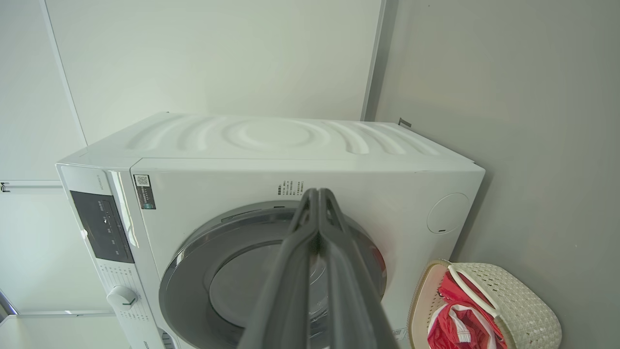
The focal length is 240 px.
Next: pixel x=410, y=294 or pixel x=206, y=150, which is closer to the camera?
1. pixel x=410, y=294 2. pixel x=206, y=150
2. pixel x=206, y=150
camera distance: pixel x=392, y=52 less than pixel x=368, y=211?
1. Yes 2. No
2. No
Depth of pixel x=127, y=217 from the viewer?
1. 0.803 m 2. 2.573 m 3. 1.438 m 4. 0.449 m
4. 0.449 m
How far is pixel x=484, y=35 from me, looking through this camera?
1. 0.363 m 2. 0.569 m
2. 0.569 m
